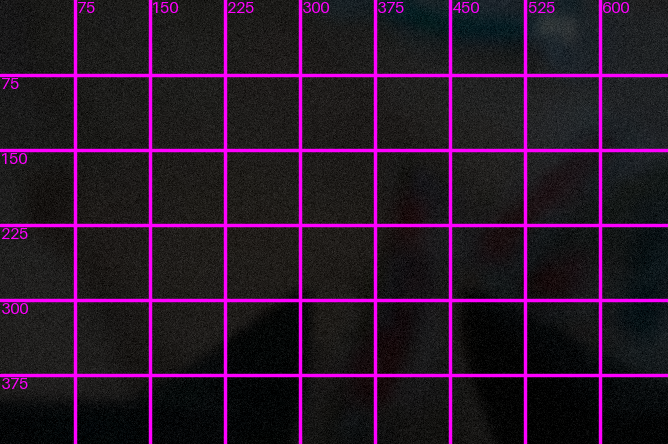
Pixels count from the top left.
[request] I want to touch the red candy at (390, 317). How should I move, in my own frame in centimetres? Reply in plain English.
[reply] To get to the red candy at (390, 317): 0.0 centimetres to the left, 0.6 centimetres down and 0.8 centimetres forward.
